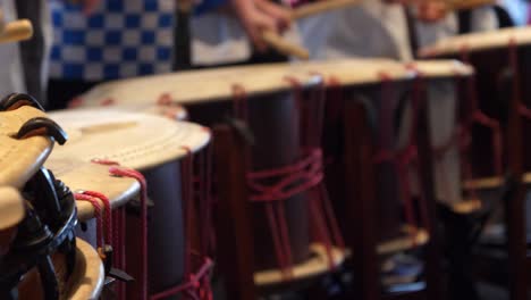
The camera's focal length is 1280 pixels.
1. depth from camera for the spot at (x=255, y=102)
3.03 m.
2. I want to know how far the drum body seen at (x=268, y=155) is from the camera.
3.08 m.
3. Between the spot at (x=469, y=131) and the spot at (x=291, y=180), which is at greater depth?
The spot at (x=469, y=131).
